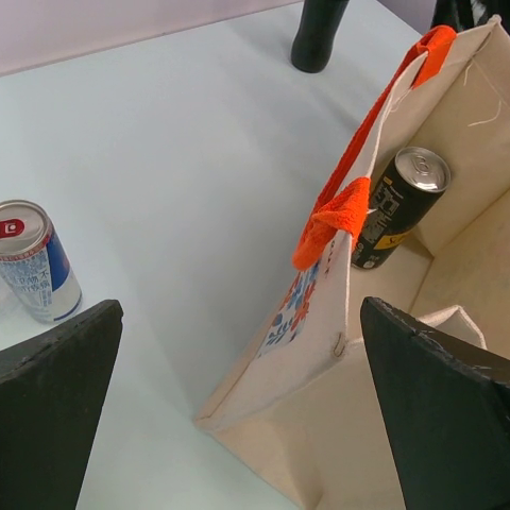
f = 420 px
### Which is more near to the fingers, the can at [15, 233] or the cap at [419, 165]?
The can.

### Is the bag at [486, 95] further left than the gripper is?
No.

### Compute the distance along the gripper's forward axis from the finger tips to the bag at [486, 95]. A rough figure will do.
Roughly 23 cm.

